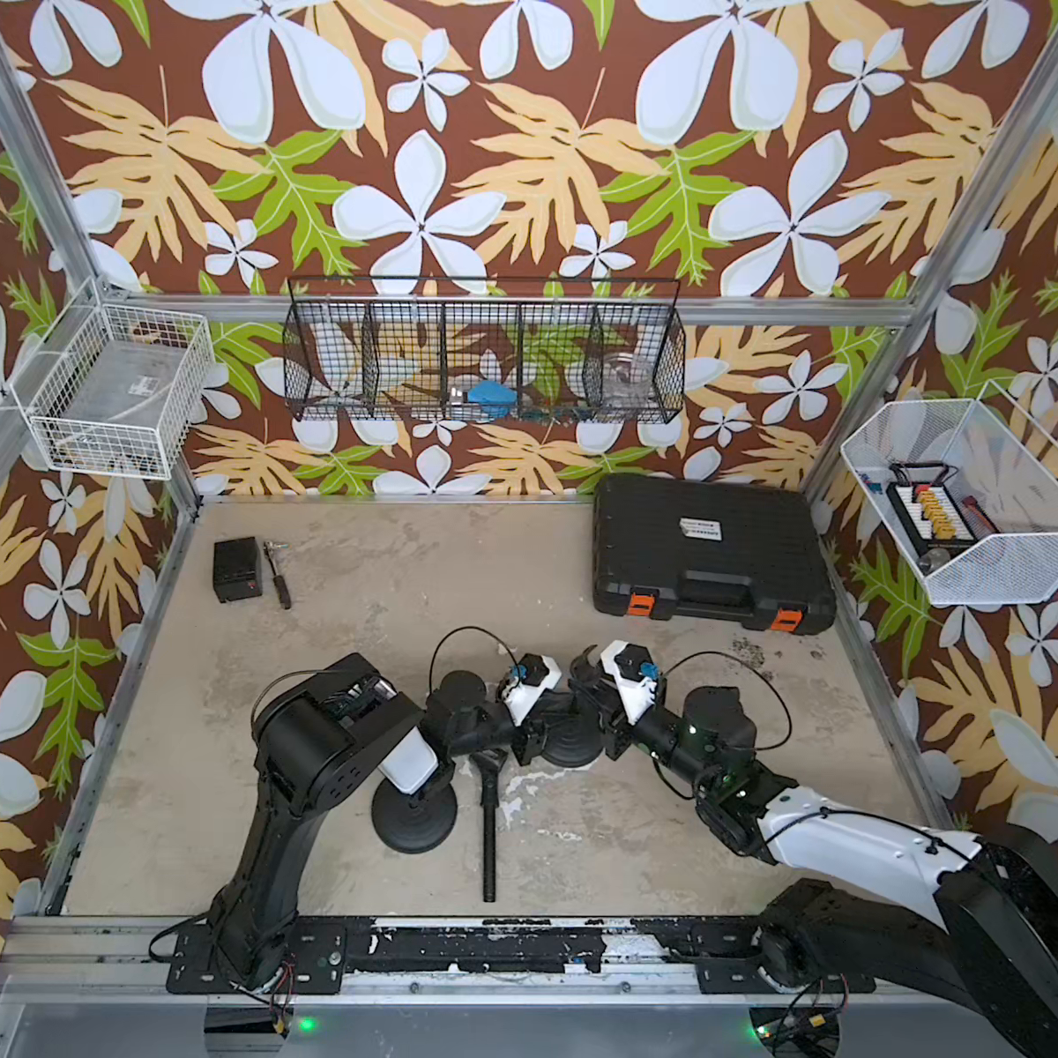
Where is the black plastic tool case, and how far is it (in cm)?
(699, 544), 107.6 cm
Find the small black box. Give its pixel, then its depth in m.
(236, 570), 1.077 m
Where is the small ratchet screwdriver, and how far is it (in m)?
(271, 548), 1.135 m
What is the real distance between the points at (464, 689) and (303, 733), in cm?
26.4
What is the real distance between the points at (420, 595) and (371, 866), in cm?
43.0
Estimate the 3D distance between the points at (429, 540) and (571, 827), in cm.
54.5
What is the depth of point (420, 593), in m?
1.099
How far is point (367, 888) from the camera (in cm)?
81.4
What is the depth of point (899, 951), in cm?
53.7
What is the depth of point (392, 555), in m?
1.152
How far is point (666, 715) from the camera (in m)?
0.737
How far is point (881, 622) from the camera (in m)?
1.062
